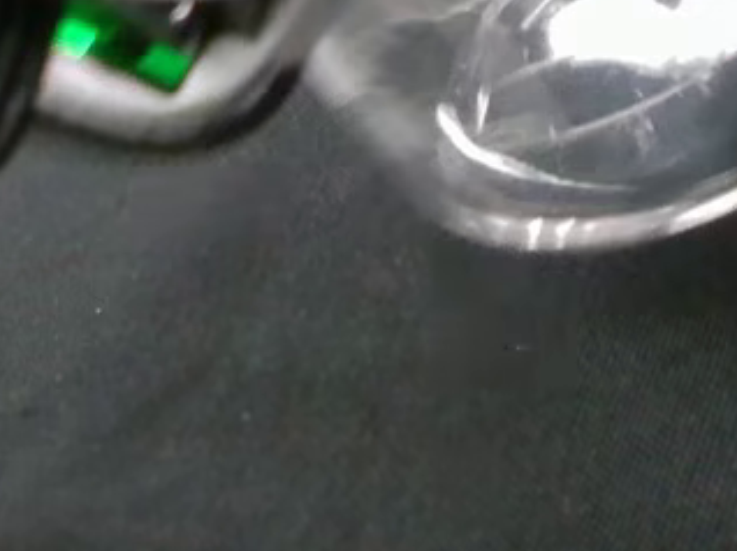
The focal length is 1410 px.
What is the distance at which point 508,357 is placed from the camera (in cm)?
14.7

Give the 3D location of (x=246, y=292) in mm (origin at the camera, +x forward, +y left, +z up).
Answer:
(179, 15, -2)

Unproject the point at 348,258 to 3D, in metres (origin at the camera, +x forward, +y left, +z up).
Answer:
(0.174, 0.002, 0.002)

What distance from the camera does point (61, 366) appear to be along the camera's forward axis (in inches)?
7.32

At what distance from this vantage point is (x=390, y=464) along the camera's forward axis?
0.143 meters

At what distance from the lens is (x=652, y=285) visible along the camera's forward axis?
0.145 metres

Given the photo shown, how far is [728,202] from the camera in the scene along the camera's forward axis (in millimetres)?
149

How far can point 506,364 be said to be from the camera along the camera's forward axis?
5.75 inches

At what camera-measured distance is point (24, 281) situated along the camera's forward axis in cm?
20.8

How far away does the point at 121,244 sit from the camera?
203 mm

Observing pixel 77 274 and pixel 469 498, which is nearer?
pixel 469 498

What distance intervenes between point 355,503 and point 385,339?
0.078ft

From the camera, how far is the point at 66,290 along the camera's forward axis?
0.201 metres

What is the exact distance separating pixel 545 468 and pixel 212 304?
0.061 metres

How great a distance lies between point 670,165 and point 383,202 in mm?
38

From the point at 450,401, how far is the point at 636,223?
2.8cm

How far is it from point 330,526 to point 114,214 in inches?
3.40

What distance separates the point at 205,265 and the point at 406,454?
0.056m

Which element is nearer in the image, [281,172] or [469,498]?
[469,498]

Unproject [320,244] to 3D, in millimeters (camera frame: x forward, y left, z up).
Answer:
(179, 6, 4)
